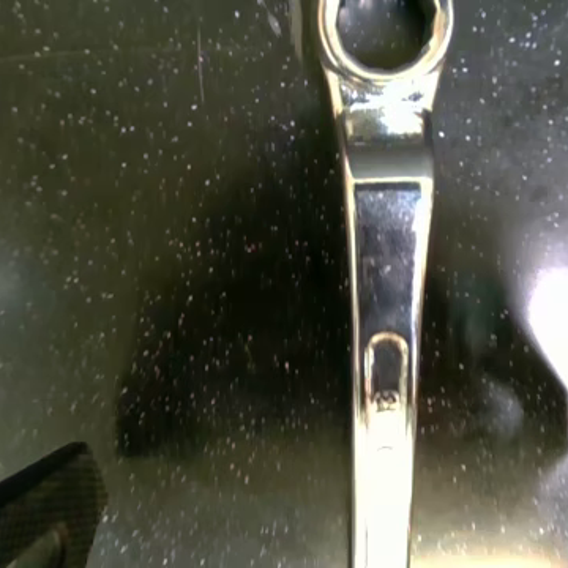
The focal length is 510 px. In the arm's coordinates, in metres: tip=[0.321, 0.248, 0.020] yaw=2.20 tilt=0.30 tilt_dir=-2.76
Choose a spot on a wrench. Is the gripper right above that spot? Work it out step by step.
Wrench: at (382, 100)
Where the gripper would land: (335, 445)
Gap right in the image ≈ 0.008 m
Gap up in the image ≈ 0.069 m
Image right, in the arm's axes = (cos(yaw), sin(yaw)) = (cos(2.20), sin(2.20)) = (-0.589, 0.808)
Image up, in the arm's axes = (-sin(yaw), cos(yaw)) = (-0.808, -0.589)
Move = gap right × image right + gap up × image up = 0.008 × (-0.589, 0.808) + 0.069 × (-0.808, -0.589) = (-0.060, -0.034) m
New position = tip + move = (0.321, 0.248) + (-0.060, -0.034) = (0.261, 0.214) m
Length of the move = √((-0.060)² + (-0.034)²) = 0.069 m
Lined up (within 0.02 m)? 0.069 ≥ 0.02, so no
